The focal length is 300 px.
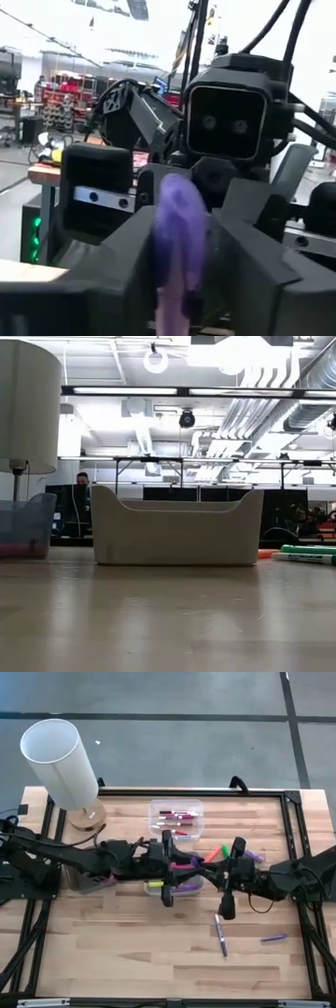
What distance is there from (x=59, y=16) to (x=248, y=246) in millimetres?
5545

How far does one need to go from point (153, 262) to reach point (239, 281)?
0.080 feet

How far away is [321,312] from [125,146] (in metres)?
0.485

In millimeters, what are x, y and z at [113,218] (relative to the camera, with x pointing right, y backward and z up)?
(-34, -188, -31)

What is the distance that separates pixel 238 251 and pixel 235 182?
8.0 cm

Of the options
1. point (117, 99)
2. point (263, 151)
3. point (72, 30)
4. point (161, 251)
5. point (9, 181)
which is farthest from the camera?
point (72, 30)

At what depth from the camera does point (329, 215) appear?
0.160 metres

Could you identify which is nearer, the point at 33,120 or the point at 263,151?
the point at 263,151

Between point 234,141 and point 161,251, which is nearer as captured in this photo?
point 161,251

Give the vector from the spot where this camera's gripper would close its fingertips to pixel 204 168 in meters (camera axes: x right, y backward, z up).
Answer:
(0.014, -0.069, 0.020)

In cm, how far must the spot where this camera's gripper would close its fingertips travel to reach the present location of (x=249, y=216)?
4.6

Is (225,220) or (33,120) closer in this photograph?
(225,220)

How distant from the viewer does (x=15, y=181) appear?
3996 millimetres

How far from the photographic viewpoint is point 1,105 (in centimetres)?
510.4

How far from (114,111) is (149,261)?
1.434 ft

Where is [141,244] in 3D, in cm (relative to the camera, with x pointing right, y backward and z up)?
(-0.7, -7.5, -1.9)

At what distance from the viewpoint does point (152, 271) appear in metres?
0.089

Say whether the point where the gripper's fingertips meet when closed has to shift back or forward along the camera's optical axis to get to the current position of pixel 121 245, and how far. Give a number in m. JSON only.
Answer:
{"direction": "back", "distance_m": 0.036}

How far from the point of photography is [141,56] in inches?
189.92

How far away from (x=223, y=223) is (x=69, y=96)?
4840 millimetres

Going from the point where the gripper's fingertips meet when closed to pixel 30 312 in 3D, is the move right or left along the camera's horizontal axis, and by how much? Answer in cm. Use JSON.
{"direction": "left", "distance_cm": 2.4}

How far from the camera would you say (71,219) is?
0.634 feet

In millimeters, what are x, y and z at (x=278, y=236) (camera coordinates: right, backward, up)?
(54, -148, -34)

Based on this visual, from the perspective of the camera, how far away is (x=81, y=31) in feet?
15.678

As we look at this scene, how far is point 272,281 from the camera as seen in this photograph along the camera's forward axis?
0.064 m

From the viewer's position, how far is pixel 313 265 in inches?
2.63

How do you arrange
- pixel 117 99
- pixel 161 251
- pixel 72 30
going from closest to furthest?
1. pixel 161 251
2. pixel 117 99
3. pixel 72 30
